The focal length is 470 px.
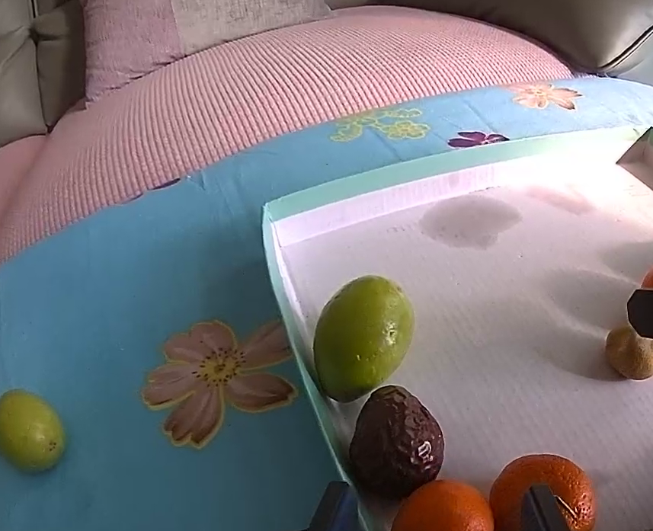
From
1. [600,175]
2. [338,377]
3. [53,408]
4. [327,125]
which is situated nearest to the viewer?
[338,377]

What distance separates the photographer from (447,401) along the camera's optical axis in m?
0.181

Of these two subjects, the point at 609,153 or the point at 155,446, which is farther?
the point at 609,153

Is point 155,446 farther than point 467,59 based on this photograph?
No

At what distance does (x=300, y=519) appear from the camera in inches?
6.18

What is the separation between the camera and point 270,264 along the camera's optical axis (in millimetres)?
223

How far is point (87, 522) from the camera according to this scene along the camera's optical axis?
170 millimetres

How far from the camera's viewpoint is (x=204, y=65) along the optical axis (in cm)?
60.0

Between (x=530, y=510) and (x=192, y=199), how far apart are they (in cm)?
31.1

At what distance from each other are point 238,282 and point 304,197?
0.060 m

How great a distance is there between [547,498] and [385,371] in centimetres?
9.6

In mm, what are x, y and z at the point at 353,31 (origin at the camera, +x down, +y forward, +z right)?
(-330, 599, 20)

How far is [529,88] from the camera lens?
1.393 ft

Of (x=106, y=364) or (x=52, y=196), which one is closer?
(x=106, y=364)

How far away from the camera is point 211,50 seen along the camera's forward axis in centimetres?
65.7

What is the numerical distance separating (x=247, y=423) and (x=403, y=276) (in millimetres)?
108

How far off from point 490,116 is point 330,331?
0.283 meters

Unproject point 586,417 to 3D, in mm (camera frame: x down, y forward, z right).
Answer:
(60, 162, 106)

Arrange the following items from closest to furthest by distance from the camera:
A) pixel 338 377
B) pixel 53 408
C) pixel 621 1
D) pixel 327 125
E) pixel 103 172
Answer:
pixel 338 377
pixel 53 408
pixel 327 125
pixel 103 172
pixel 621 1

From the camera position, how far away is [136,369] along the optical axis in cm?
23.1

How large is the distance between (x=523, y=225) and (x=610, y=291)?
0.220 feet

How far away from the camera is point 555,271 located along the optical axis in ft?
0.744

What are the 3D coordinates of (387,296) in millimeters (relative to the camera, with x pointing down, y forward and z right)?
(13, 186, 24)
